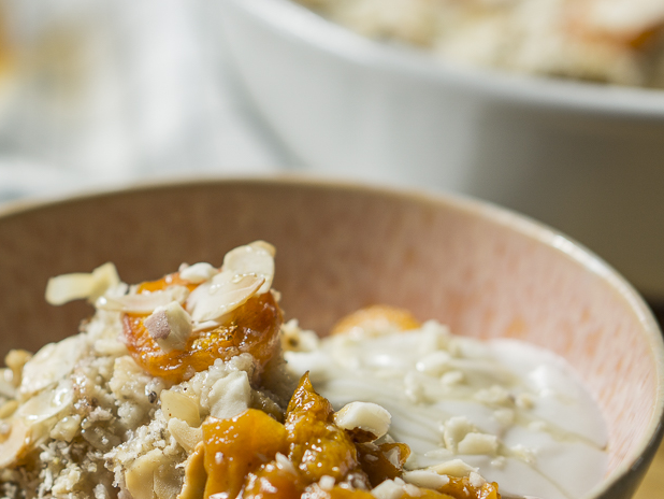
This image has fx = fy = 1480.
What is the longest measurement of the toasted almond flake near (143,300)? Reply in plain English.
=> It comes to about 17 mm.
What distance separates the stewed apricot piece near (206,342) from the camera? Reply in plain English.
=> Estimated at 267 mm.
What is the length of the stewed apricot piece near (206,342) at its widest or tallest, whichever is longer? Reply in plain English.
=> 28 mm.
